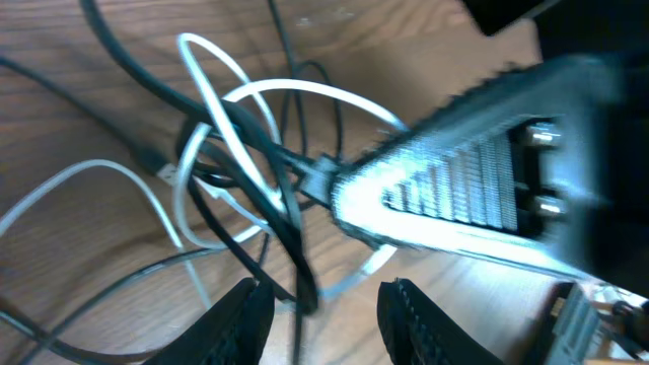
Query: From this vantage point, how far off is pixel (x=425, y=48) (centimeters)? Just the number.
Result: 44
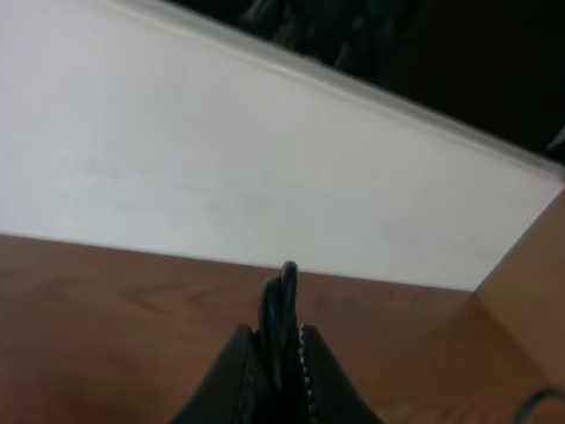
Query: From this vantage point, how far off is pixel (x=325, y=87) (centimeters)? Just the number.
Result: 58
